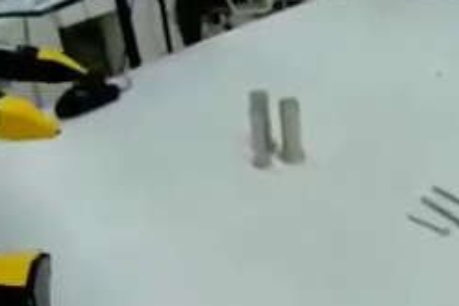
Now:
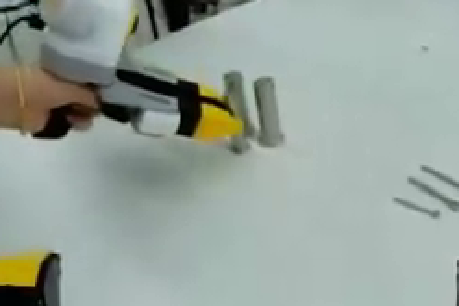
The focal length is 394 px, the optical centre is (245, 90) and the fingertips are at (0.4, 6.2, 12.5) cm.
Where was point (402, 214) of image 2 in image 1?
[414, 230]
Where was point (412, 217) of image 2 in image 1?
[423, 234]
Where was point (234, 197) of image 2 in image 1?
[252, 209]
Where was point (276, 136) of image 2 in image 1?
[297, 153]
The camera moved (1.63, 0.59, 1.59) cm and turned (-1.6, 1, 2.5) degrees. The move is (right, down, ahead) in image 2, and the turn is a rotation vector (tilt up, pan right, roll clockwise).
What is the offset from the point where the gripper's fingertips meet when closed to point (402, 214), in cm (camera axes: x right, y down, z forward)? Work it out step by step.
Same point in image 1: (414, 230)
Lens distortion: too large to triangulate
Depth ≈ 26.4 cm
Right of the camera ≈ 11.5 cm
Down from the camera ≈ 9.1 cm
Offset = (right, down, depth) - fingertips = (11.5, 9.1, 26.4) - (0.4, 6.2, 12.5) = (11.1, 2.9, 13.9) cm
Is that point where the fingertips would close? no
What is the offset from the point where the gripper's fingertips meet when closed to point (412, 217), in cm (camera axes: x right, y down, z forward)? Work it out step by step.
Same point in image 1: (423, 234)
Lens distortion: too large to triangulate
Depth ≈ 25.9 cm
Right of the camera ≈ 12.2 cm
Down from the camera ≈ 9.3 cm
Offset = (right, down, depth) - fingertips = (12.2, 9.3, 25.9) - (0.4, 6.2, 12.5) = (11.8, 3.1, 13.4) cm
Is that point where the fingertips would close? no
